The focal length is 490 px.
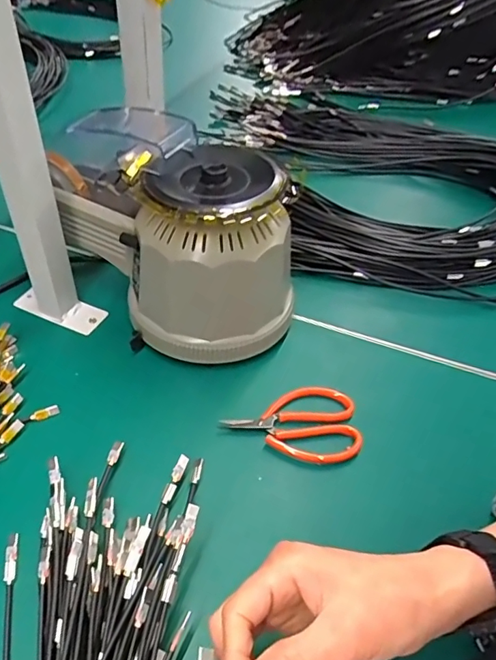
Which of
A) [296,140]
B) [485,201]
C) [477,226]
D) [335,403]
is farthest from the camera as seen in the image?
[296,140]

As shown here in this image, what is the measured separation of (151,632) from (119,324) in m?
0.308

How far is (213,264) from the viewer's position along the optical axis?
0.411 meters

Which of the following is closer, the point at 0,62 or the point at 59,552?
the point at 59,552

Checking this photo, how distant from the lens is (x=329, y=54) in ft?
3.364

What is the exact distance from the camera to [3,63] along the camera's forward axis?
0.361 meters

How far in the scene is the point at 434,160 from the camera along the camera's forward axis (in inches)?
30.61

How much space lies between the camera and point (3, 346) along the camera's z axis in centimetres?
45.1

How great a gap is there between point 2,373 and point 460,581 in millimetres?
383

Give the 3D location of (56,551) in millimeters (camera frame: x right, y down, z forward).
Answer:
(-130, 152, 304)

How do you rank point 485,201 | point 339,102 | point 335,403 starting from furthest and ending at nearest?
point 339,102 > point 485,201 > point 335,403

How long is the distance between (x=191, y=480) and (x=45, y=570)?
0.415ft

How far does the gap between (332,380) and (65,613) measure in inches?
12.41

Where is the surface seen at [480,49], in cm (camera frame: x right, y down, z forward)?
(37.8, -45.0, 98.7)

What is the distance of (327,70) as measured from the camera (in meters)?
1.045

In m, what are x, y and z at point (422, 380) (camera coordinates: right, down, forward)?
(0.161, 0.054, 0.487)

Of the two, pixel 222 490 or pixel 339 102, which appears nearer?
pixel 222 490

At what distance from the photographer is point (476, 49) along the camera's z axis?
0.986m

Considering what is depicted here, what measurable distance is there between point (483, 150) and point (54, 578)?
727 mm

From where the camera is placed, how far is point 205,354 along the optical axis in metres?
0.455

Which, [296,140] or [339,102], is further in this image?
[339,102]

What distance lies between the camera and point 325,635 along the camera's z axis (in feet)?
0.685

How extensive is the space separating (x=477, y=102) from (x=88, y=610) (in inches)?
39.44
